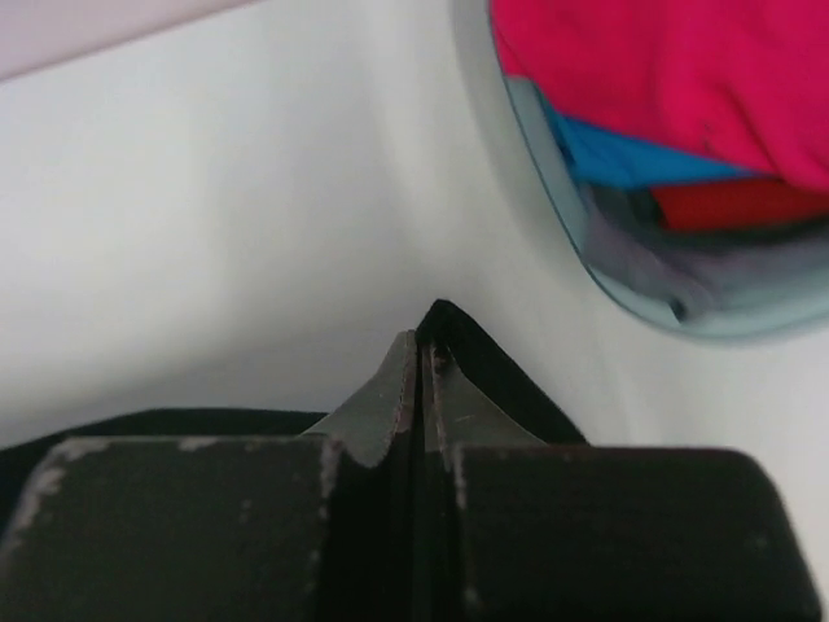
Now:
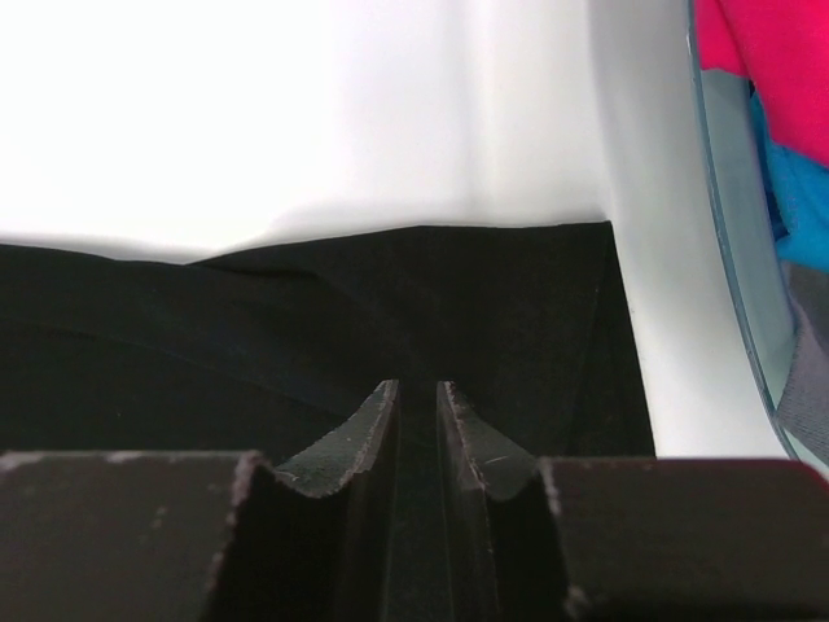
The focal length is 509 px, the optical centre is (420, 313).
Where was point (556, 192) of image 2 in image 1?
[449, 222]
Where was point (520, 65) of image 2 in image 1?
[413, 148]
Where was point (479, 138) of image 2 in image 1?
[394, 196]
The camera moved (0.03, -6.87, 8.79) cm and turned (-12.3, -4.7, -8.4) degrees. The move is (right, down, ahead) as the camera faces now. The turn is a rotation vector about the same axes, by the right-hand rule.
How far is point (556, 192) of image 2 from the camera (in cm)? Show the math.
Match in image 1: (449, 222)
Lens distortion: small
Corrected for the turn = (449, 222) rotated by (12.3, 4.7, 8.4) degrees = (517, 111)
Disparity in y = 111 − 192 = -81 px
Pixels from centre = 111 − 313 = -202 px
Depth = (focal length × move down − pixels from centre × move ahead) / disparity = (509 × (-6.87) − (-202) × 8.79) / (-81) = (-3496.83 − (-1775.58)) / (-81) = -1721.25 / (-81) = 21.2 cm
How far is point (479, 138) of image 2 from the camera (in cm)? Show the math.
Match in image 1: (394, 196)
Lens distortion: small
Corrected for the turn = (394, 196) rotated by (12.3, 4.7, 8.4) degrees = (463, 74)
Disparity in y = 74 − 138 = -64 px
Pixels from centre = 74 − 313 = -239 px
Depth = (focal length × move down − pixels from centre × move ahead) / disparity = (509 × (-6.87) − (-239) × 8.79) / (-64) = (-3496.83 − (-2100.81)) / (-64) = -1396.02 / (-64) = 21.8 cm
